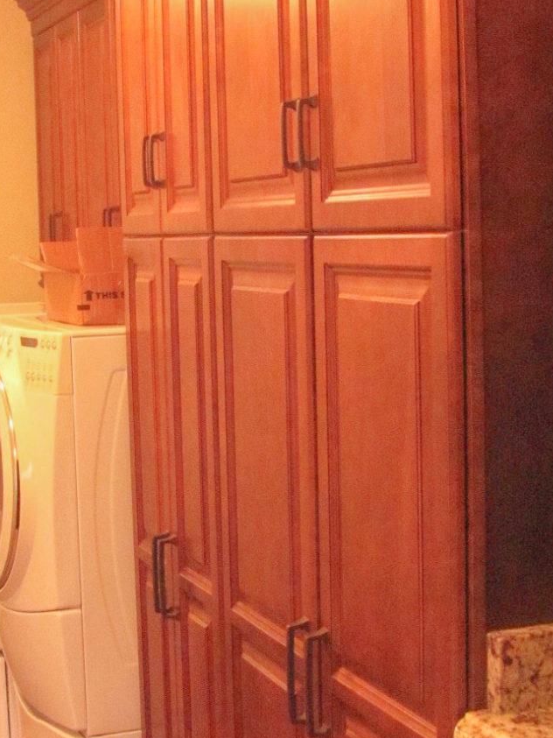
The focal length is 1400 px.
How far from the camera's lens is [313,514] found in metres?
2.22

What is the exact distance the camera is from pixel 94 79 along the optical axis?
432 cm

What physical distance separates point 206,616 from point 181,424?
1.26ft

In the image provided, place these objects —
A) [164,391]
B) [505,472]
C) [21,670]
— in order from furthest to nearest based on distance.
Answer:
[21,670]
[164,391]
[505,472]

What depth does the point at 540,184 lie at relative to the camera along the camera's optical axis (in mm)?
1837

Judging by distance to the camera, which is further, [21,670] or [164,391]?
[21,670]

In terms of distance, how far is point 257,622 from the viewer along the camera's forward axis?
247 centimetres

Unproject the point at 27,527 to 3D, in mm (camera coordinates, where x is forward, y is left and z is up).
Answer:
(3277, 588, -374)

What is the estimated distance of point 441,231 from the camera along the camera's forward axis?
1.82 meters

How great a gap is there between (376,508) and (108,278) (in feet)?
4.90

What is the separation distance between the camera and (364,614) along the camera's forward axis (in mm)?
2087

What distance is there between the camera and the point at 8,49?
5237 millimetres

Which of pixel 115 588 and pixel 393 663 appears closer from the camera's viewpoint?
pixel 393 663

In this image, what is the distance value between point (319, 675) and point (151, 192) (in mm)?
1140

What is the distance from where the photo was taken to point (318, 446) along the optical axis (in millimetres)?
2196

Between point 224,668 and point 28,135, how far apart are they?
312 centimetres

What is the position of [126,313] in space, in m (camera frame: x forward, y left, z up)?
(3.13, 0.34, 0.12)

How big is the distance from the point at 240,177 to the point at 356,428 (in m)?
0.60

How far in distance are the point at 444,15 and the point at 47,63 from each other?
333cm

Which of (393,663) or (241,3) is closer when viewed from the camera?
(393,663)

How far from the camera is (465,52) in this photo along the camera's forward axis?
1785mm

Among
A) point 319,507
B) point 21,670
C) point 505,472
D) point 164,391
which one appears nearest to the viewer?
point 505,472

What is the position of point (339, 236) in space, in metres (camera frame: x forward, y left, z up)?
(2.10, -0.09, 0.20)
